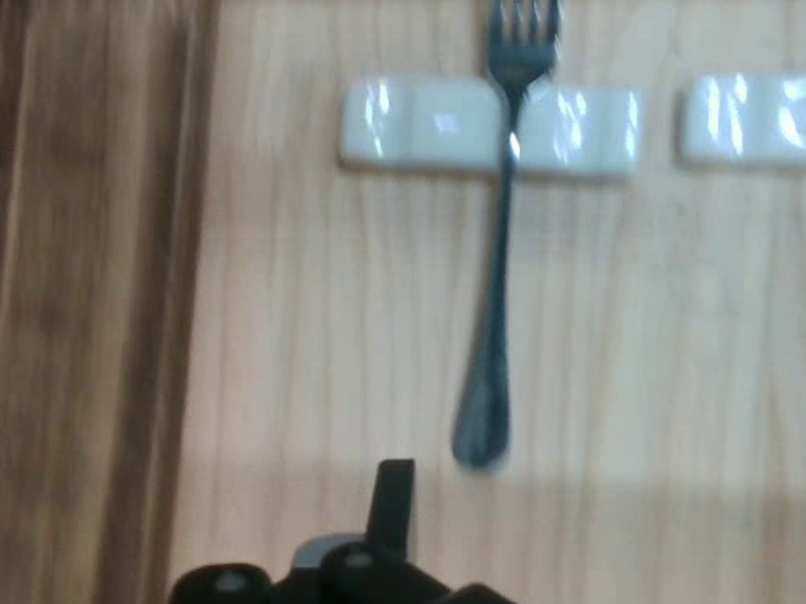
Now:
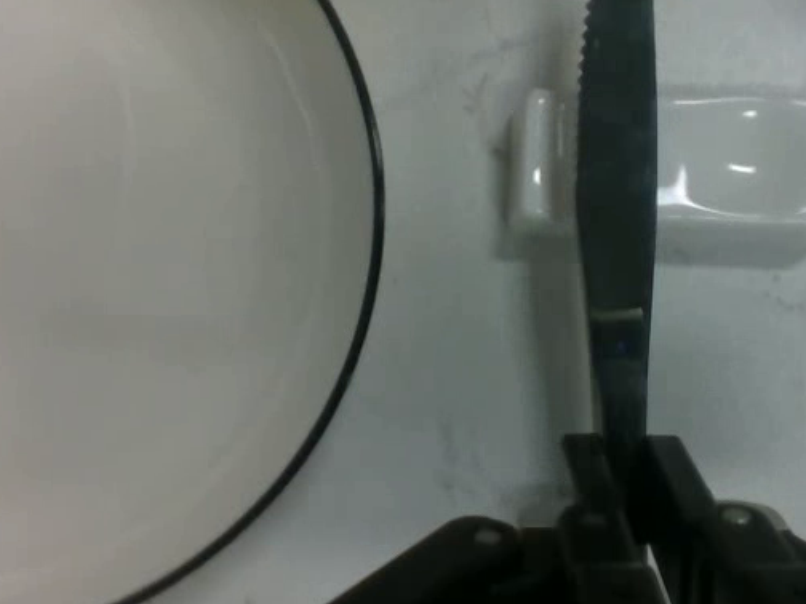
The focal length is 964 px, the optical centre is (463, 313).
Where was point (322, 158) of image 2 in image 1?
out of view
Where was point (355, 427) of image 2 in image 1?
out of view
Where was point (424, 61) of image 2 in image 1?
out of view
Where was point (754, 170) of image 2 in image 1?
out of view
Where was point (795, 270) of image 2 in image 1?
out of view
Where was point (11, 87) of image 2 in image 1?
out of view
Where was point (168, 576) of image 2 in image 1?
out of view
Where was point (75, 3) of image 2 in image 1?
out of view
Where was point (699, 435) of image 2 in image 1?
out of view
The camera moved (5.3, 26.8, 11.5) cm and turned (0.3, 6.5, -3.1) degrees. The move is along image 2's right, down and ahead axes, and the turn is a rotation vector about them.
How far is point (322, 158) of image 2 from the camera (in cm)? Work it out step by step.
Same point in image 1: out of view, so can't triangulate
Estimated depth ~ 21.4 cm
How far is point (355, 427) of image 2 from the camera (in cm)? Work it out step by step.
Same point in image 1: out of view, so can't triangulate
Estimated depth ~ 21.5 cm
